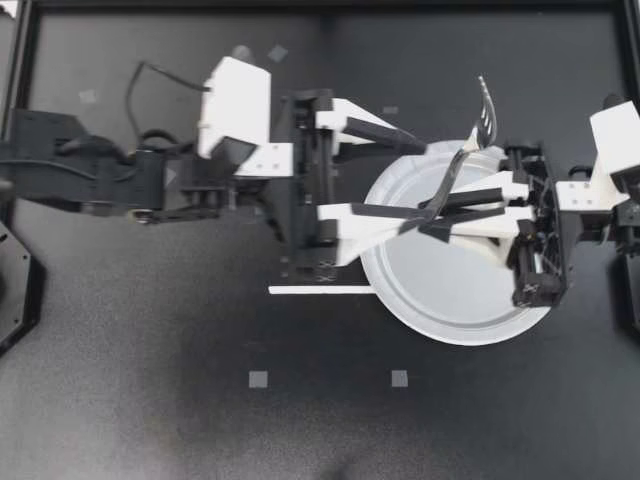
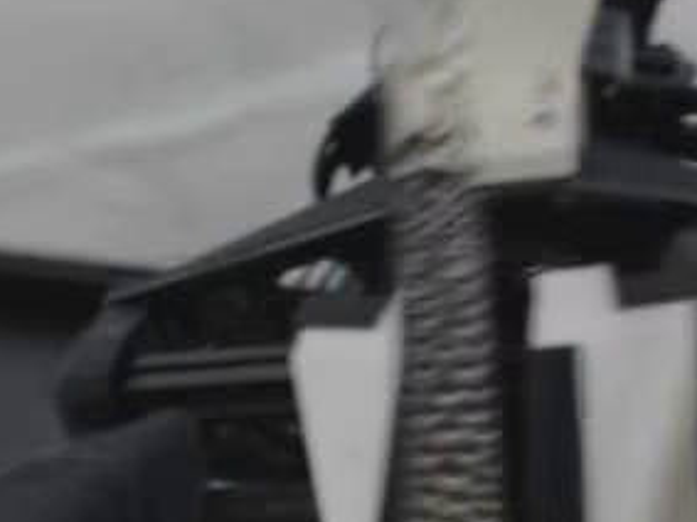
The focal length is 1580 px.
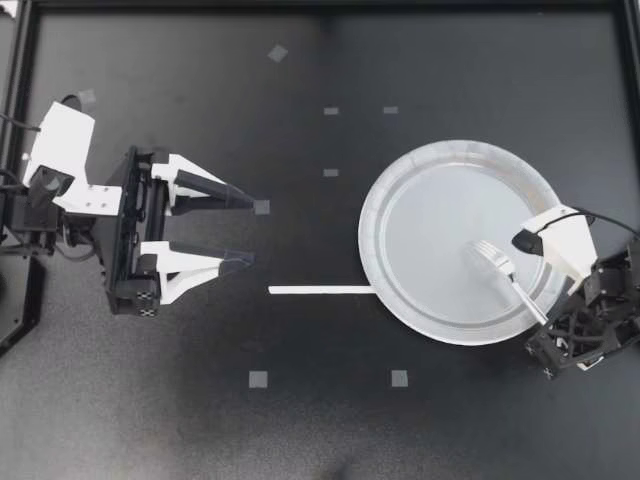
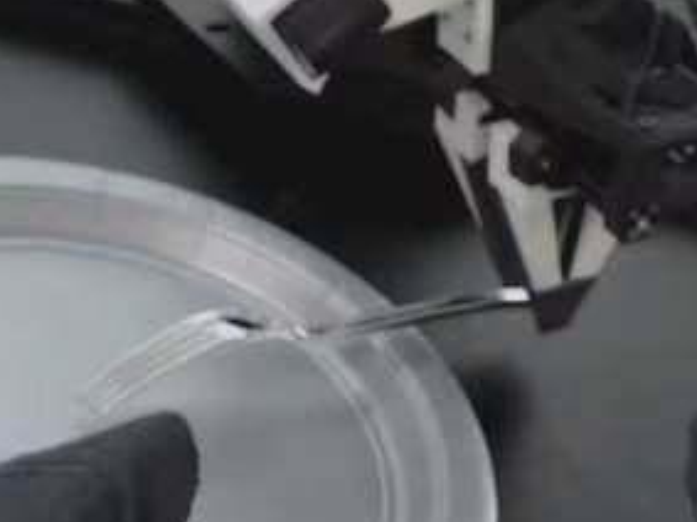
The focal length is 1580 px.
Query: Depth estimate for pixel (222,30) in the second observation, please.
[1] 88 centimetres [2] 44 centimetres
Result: [1] 88 centimetres
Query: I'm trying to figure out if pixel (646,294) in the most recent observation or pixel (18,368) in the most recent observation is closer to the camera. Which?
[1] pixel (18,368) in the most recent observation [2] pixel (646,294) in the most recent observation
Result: [1] pixel (18,368) in the most recent observation
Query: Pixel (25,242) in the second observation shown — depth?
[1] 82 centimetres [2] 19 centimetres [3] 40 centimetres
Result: [1] 82 centimetres
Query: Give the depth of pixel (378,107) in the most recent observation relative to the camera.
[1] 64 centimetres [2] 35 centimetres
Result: [1] 64 centimetres
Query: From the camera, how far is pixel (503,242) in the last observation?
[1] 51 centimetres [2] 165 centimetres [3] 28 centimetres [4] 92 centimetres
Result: [1] 51 centimetres
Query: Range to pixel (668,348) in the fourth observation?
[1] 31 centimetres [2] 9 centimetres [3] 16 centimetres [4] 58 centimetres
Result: [4] 58 centimetres
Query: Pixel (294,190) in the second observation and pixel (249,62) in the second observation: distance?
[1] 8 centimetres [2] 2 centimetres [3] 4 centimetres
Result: [1] 8 centimetres
